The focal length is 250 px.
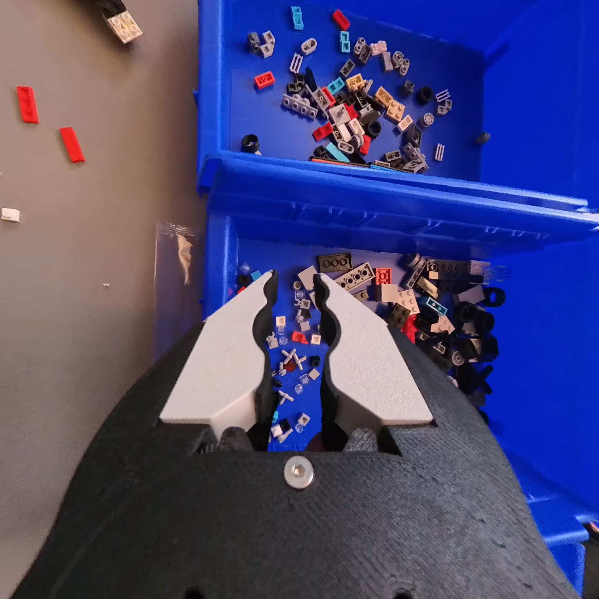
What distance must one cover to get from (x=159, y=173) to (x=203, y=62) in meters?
0.084

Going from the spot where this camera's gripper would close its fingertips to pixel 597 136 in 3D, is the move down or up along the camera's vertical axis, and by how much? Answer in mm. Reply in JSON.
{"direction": "up", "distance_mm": 106}

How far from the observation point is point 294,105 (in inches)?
8.65

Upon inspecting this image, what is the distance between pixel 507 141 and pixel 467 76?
3.33 inches

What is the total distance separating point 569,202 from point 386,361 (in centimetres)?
19.1

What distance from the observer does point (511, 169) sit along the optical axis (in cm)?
24.1

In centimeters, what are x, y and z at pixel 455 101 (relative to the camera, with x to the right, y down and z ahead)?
(16.2, -20.5, 26.1)

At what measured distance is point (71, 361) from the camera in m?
0.193

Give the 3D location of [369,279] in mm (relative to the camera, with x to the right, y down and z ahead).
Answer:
(65, -19, 234)

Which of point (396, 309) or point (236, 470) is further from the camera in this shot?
point (396, 309)

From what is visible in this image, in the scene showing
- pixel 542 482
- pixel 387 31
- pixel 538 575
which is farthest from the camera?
pixel 387 31

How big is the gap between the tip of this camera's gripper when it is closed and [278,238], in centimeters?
7.1

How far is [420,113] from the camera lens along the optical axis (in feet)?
0.827

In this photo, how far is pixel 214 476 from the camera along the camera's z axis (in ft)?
0.162

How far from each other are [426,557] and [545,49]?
14.47 inches

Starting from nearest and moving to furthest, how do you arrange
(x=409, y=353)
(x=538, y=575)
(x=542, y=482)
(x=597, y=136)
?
(x=538, y=575), (x=409, y=353), (x=597, y=136), (x=542, y=482)

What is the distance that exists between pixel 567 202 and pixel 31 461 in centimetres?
42.2

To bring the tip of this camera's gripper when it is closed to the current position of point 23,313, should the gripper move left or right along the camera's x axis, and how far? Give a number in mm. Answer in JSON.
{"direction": "left", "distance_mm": 203}

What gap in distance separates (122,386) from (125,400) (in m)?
0.170

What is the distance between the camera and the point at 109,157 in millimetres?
196

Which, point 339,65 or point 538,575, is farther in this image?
point 339,65

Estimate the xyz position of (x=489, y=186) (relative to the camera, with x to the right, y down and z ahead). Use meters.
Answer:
(0.115, -0.068, 0.151)

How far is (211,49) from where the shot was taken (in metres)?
0.162

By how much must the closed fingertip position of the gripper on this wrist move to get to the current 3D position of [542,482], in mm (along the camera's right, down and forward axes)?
(201, 165, 53)

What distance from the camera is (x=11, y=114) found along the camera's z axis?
18.1cm

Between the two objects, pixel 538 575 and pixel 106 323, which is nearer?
pixel 538 575

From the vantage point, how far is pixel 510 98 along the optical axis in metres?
0.243
